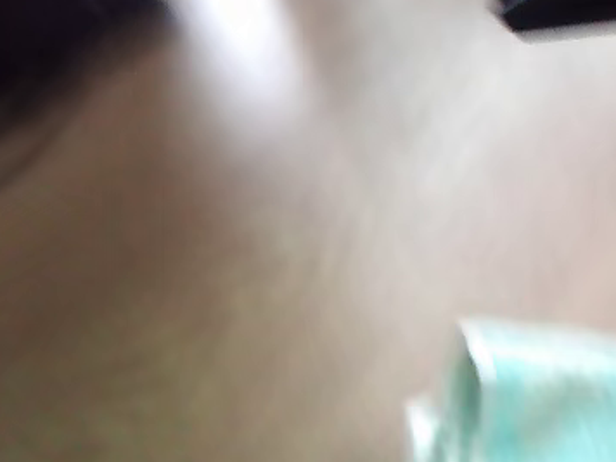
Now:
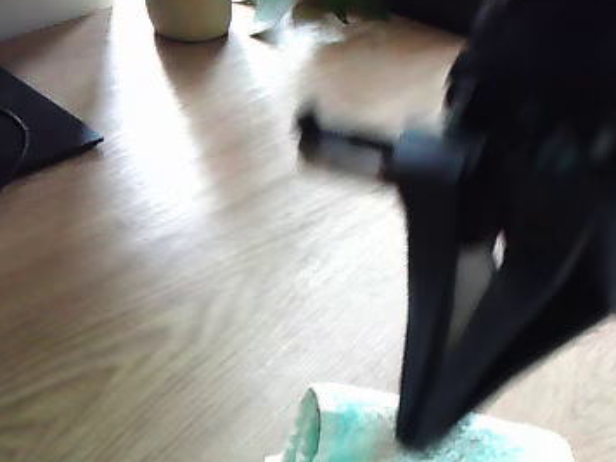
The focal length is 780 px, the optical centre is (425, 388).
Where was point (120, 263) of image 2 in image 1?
[223, 182]
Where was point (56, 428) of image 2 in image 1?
[180, 386]
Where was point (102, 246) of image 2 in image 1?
[201, 161]
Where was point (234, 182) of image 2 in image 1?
[337, 67]
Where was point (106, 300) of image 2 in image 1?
[214, 227]
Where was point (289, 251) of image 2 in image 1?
[410, 151]
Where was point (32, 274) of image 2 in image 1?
[130, 200]
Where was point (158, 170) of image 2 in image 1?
[250, 58]
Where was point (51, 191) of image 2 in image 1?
[136, 94]
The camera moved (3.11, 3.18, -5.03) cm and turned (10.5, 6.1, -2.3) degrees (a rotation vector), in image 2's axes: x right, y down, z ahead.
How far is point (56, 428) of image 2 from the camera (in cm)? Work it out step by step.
Match in image 1: (180, 386)
Lens distortion: small
Without the rotation = (180, 386) rotated by (-10.5, -6.1, 2.3) degrees = (78, 521)
Shift in y = 521 - 428 = 93 px
Pixels from centre = 521 - 388 = 133 px
Depth = (focal length × move down - pixels from centre × move ahead) / shift = (780 × 3.18 - 133 × (-5.03)) / 93 = (2480.4 - (-668.99)) / 93 = 3149.39 / 93 = 33.9 cm
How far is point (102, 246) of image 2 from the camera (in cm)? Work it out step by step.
Match in image 1: (201, 161)
Lens distortion: small
Without the rotation = (201, 161) rotated by (-10.5, -6.1, 2.3) degrees = (125, 294)
Shift in y = 294 - 246 = 48 px
Pixels from centre = 294 - 388 = -94 px
Depth = (focal length × move down - pixels from centre × move ahead) / shift = (780 × 3.18 - (-94) × (-5.03)) / 48 = (2480.4 - 472.82) / 48 = 2007.58 / 48 = 41.8 cm
